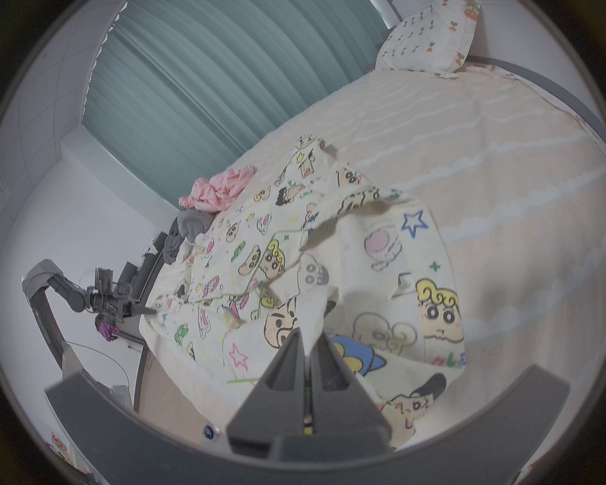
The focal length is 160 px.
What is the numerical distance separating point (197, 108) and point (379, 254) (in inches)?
75.81

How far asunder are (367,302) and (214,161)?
203.7cm

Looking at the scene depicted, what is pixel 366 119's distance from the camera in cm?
30.1

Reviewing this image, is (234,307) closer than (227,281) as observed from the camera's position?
Yes

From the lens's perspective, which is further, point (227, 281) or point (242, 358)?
point (227, 281)

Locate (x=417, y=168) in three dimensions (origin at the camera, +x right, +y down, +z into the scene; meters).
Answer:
(0.136, -0.088, 0.159)

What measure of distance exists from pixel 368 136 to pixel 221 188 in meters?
0.518

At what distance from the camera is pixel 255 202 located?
1.116 feet

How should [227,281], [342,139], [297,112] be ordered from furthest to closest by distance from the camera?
[297,112], [342,139], [227,281]

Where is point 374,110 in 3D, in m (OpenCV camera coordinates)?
(0.175, -0.323, 0.310)

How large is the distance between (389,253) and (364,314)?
0.186ft

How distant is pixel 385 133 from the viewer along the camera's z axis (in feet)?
0.760

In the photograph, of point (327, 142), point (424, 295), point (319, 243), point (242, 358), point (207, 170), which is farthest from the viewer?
point (207, 170)

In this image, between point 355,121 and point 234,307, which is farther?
point 355,121

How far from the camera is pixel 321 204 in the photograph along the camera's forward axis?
0.648 feet

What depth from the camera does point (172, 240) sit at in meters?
0.700

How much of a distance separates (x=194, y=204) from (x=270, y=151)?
386mm

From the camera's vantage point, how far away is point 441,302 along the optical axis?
0.088 metres

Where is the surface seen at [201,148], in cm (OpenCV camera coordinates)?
(-109.7, -102.0, 143.9)

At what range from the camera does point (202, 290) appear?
29.6 centimetres

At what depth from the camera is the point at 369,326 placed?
100 mm

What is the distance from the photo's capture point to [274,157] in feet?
1.735

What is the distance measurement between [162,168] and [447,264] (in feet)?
8.587
